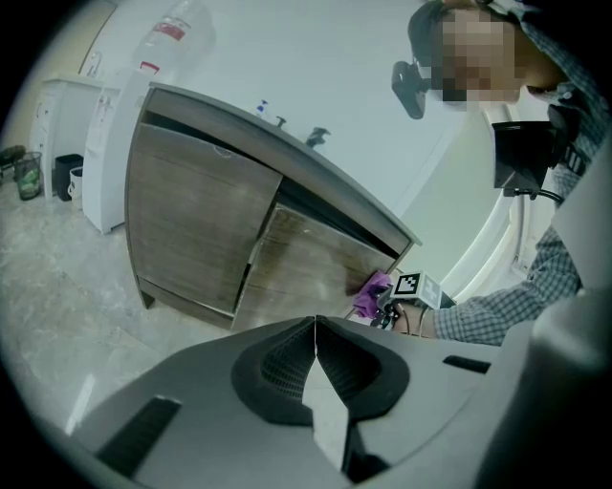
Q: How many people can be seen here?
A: Just one.
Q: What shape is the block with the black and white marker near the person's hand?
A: It is roughly a cube with flat square faces.
Q: Need depth of point x=273, y=279 from the camera. (in centimeters)
A: 33.1 centimetres
Q: Which is closest to the camera between the cloth at pixel x=365, y=304 and the cabinet at pixel x=211, y=240?
A: the cabinet
Q: For this photo, is point x=330, y=152 or point x=183, y=214 closer to the camera?
A: point x=183, y=214
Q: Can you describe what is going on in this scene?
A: A person in a checked shirt, with something strapped to their head, is reaching toward a wood-fronted cabinet with a purple cloth by their hand. The view is a tilted fisheye one, with black gripper fingers at the bottom and a pale, shiny floor to the left. Some bottles and white furniture are in the background.
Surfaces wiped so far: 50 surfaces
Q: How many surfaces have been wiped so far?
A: 50 surfaces.
